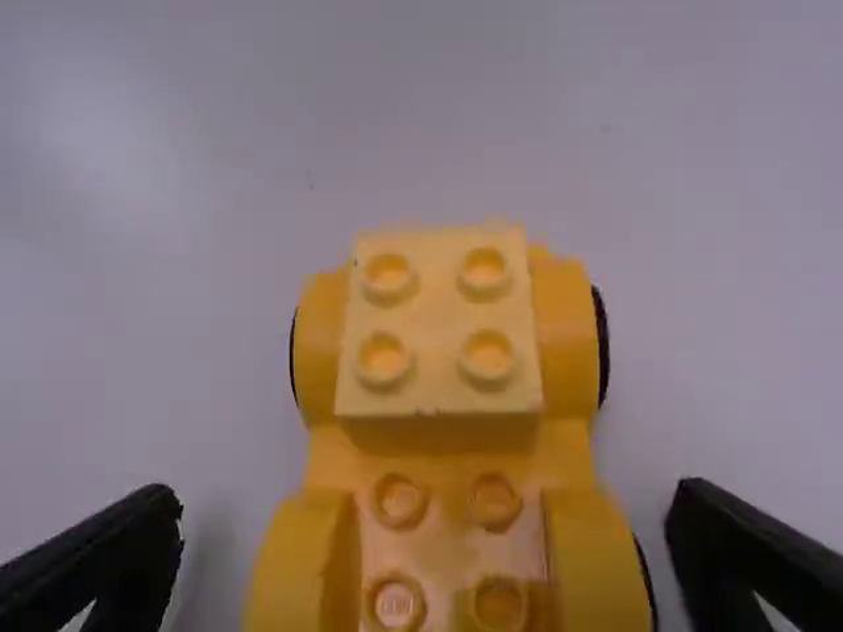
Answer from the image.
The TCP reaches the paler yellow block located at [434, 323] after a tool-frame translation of 0.1 cm right, 3.5 cm up and 0.7 cm forward.
